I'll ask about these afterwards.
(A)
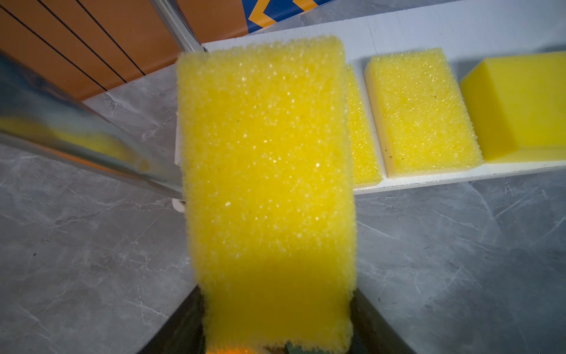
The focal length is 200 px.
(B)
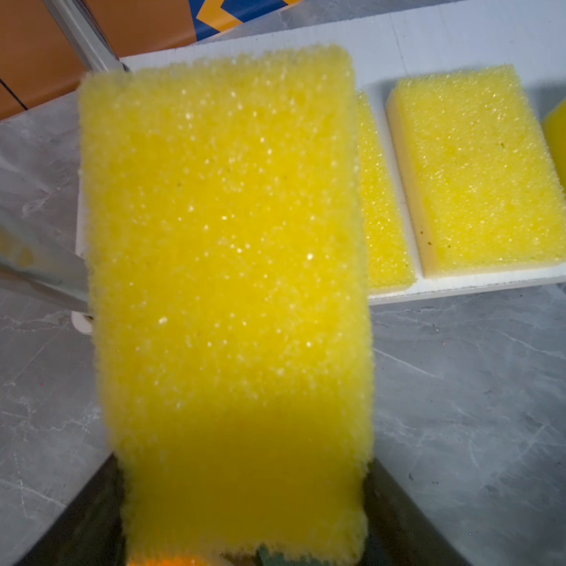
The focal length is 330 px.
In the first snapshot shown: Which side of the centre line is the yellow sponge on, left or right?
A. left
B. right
B

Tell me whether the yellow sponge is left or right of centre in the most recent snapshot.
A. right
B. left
A

